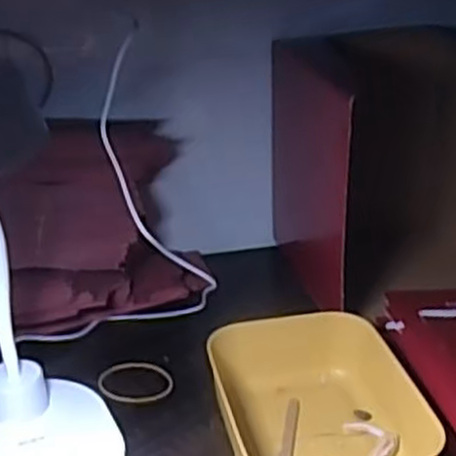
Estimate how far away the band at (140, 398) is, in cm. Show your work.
Edge pixels: (96, 383), (173, 383)
True span ≈ 6.7 cm
Apparent span = 173 - 96 = 77 px
Focal length ≈ 770 px
Depth = focal length × true span / apparent span = 770 × 6.7 / 77 = 67.0 cm
